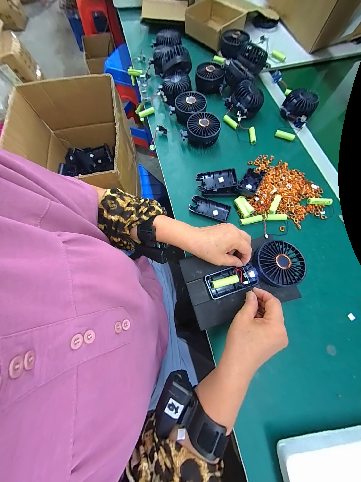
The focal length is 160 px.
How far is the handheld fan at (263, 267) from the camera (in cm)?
30.0
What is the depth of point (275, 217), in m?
0.357
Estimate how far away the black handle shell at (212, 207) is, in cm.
37.3
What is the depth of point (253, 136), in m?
0.430
